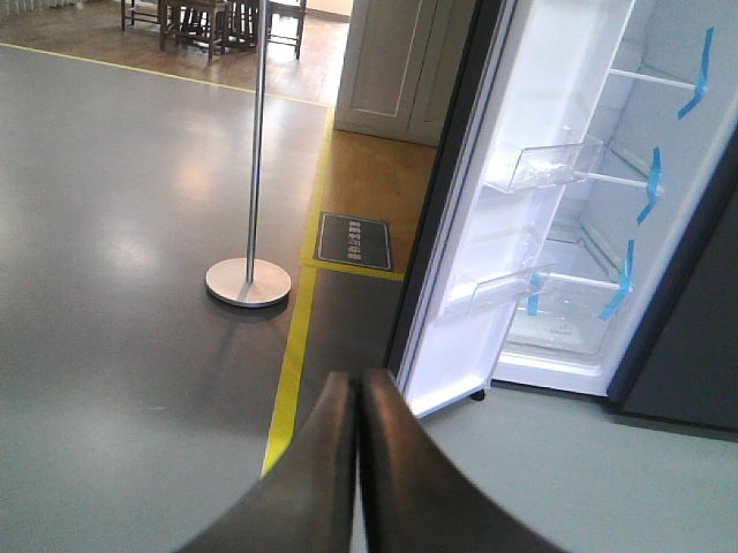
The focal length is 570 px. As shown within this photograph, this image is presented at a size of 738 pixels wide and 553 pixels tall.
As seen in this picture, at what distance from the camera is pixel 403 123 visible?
12.559 ft

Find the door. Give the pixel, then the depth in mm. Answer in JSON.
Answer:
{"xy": [507, 207], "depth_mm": 1177}

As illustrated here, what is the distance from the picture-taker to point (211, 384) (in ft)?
4.757

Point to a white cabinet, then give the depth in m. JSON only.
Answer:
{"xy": [398, 58], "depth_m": 3.627}

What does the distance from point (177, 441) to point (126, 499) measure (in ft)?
0.544

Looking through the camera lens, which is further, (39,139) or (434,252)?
(39,139)

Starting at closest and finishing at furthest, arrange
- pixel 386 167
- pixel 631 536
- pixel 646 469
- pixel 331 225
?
1. pixel 631 536
2. pixel 646 469
3. pixel 331 225
4. pixel 386 167

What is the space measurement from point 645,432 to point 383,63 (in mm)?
2744

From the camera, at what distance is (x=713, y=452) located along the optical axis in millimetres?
1580

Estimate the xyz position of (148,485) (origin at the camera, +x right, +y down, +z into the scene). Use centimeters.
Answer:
(-41.7, 47.3, 116.6)

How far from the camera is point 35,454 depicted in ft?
3.894

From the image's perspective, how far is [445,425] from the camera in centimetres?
148.0

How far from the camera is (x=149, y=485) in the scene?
1.166m

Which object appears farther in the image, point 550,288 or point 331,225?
point 331,225

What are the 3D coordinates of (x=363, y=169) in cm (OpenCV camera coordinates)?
(5.3, -45.5, 314.2)

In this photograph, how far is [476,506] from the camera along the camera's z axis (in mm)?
71

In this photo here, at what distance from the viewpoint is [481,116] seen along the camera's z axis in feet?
3.225

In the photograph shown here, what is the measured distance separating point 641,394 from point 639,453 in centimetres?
15.4

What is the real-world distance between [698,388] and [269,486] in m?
1.752
